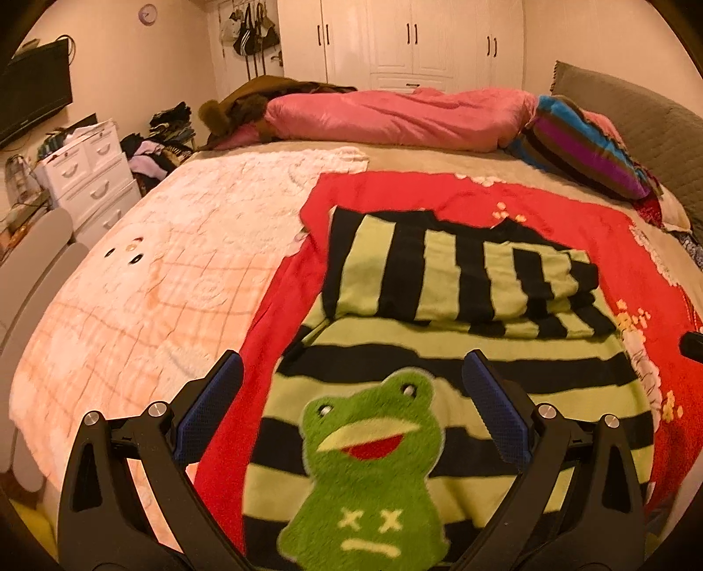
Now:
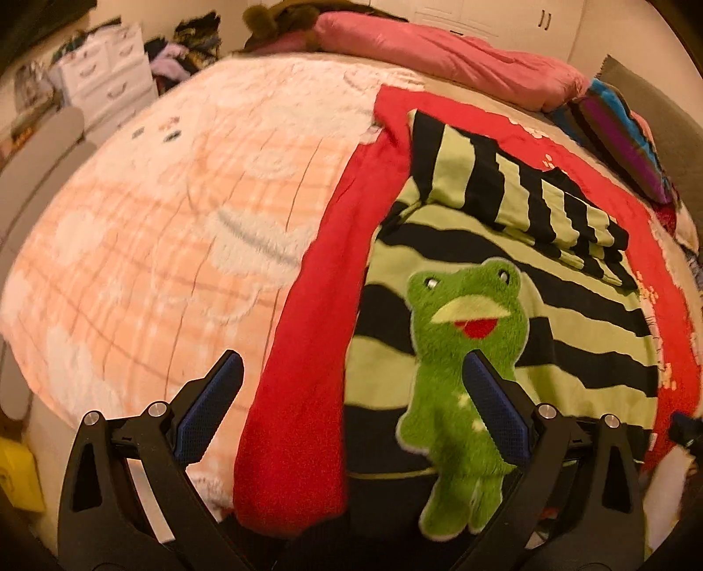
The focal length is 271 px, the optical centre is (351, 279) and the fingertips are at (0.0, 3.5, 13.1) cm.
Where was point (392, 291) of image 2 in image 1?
[286, 422]
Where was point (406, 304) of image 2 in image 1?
[300, 432]
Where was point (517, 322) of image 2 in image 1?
[427, 434]
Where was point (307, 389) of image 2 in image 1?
[221, 499]
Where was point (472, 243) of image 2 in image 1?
[379, 356]
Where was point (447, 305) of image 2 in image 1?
[333, 434]
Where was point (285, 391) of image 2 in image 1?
[207, 497]
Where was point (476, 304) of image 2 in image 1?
[369, 427]
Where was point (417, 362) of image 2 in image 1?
[312, 482]
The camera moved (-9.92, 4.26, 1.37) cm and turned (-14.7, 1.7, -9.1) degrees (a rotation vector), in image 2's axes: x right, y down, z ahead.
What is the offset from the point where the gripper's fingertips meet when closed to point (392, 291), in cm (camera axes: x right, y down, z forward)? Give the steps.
Same point in image 1: (286, 422)
Lens distortion: too large to triangulate
Depth ≈ 19.2 cm
Right of the camera = (x - centre x) × depth / focal length = (392 - 351) × 19.2 / 271 = 2.9 cm
Down from the camera = (y - centre y) × depth / focal length = (291 - 279) × 19.2 / 271 = 0.9 cm
Offset = (right, down, depth) - fingertips = (2.9, 0.9, 19.2) - (0.0, 3.5, 13.1) = (2.9, -2.6, 6.1) cm
Between the fingers? no
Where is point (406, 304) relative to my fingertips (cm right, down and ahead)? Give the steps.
Same point in image 1: (300, 432)
Lens distortion: too large to triangulate
Depth ≈ 19.1 cm
Right of the camera = (x - centre x) × depth / focal length = (406 - 351) × 19.1 / 271 = 3.9 cm
Down from the camera = (y - centre y) × depth / focal length = (304 - 279) × 19.1 / 271 = 1.8 cm
Offset = (right, down, depth) - fingertips = (3.9, 1.8, 19.1) - (0.0, 3.5, 13.1) = (3.9, -1.7, 6.0) cm
Between the fingers? no
